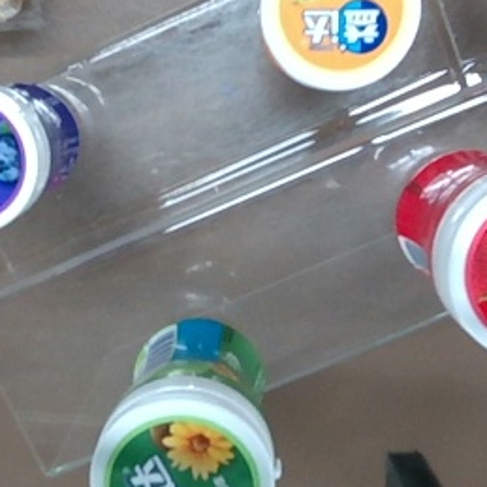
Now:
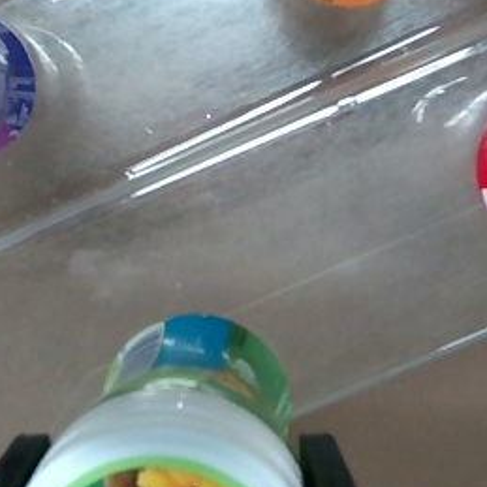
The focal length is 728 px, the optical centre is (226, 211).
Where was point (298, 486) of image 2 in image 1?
[264, 434]
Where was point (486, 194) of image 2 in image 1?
[400, 239]
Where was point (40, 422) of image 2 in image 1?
[91, 392]
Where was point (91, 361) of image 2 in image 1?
[126, 350]
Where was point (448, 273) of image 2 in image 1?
[377, 290]
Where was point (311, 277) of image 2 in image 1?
[281, 292]
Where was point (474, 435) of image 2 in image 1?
[423, 401]
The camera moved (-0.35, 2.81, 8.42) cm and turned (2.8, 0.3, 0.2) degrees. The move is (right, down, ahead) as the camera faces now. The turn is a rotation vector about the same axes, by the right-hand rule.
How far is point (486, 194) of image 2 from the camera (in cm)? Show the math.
Same point in image 1: (400, 239)
Lens distortion: small
Corrected for the turn = (400, 239) rotated by (-2.8, -0.3, -0.2) degrees = (397, 274)
Shift in x = 397 - 486 = -89 px
Pixels from centre = 397 - 226 = 171 px
Depth = (focal length * move right - pixels from centre * move ahead) / shift = (728 * (-0.35) - 171 * 8.42) / (-89) = (-254.8 - 1439.82) / (-89) = -1694.62 / (-89) = 19.0 cm
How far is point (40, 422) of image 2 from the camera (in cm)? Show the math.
Same point in image 1: (91, 392)
Lens distortion: small
Corrected for the turn = (91, 392) rotated by (-2.8, -0.3, -0.2) degrees = (86, 431)
Shift in x = 86 - 40 = 46 px
Pixels from centre = 86 - 226 = -140 px
Depth = (focal length * move right - pixels from centre * move ahead) / shift = (728 * (-0.35) - (-140) * 8.42) / 46 = (-254.8 - (-1178.8)) / 46 = 924 / 46 = 20.1 cm
